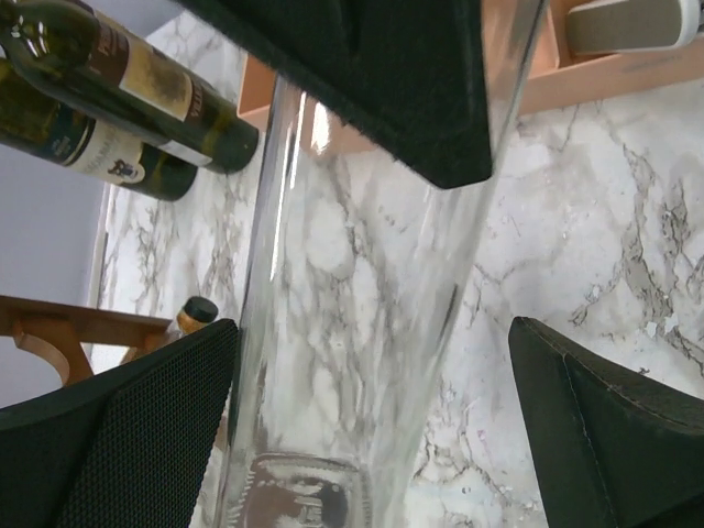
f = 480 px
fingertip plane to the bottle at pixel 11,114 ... 28.8 centimeters
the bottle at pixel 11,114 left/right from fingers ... Left 32.6 centimeters
